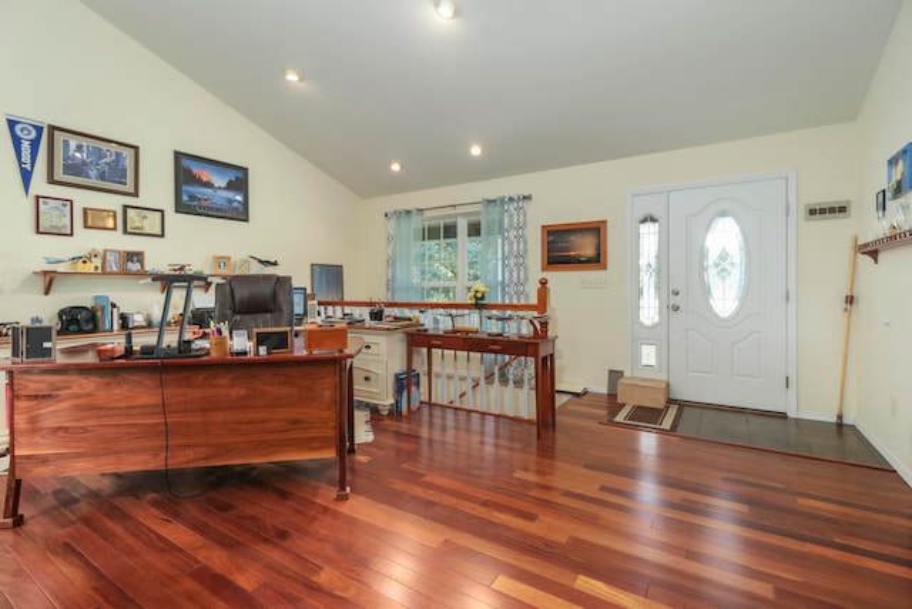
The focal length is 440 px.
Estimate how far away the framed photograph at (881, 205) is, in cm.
295.5
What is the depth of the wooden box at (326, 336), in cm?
243.9
